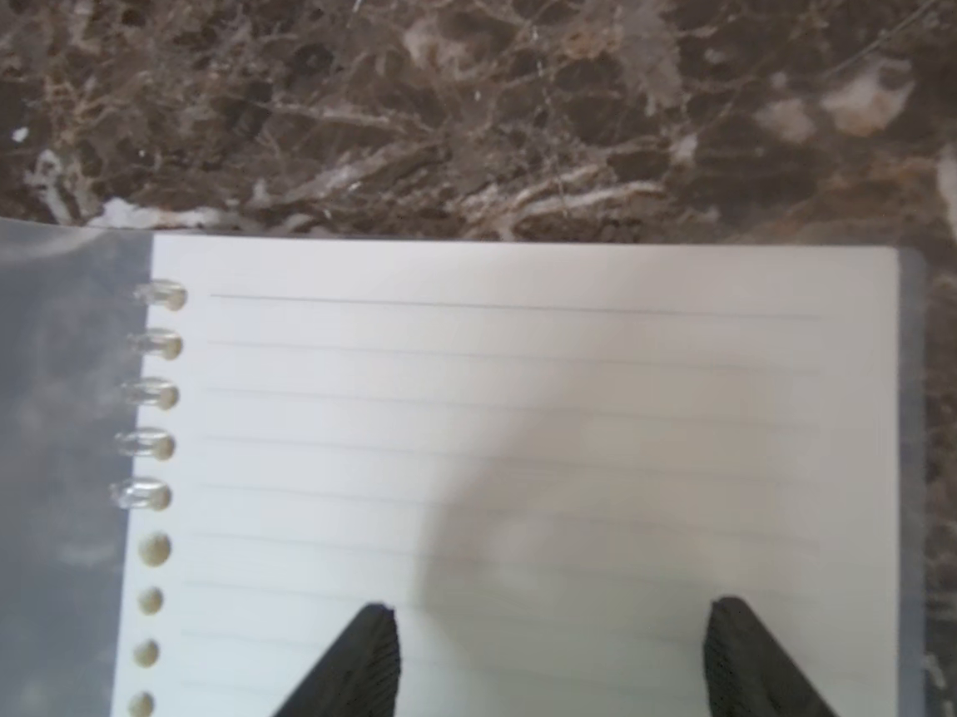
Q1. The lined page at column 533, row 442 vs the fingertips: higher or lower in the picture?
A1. higher

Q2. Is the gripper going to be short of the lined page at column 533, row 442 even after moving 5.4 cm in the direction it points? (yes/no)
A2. no

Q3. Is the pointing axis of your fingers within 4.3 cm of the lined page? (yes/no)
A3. yes

